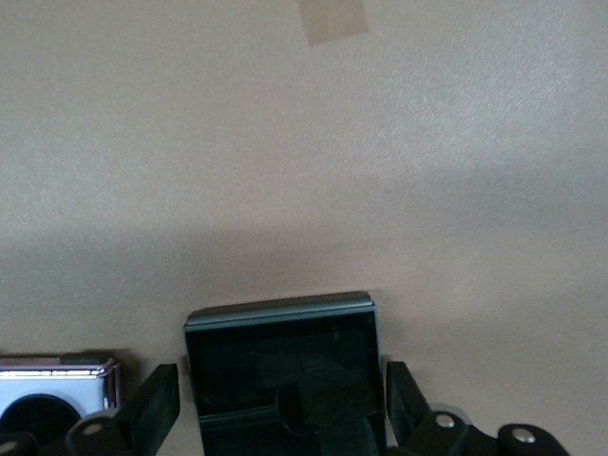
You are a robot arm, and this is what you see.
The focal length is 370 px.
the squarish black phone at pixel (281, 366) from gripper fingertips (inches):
1.1
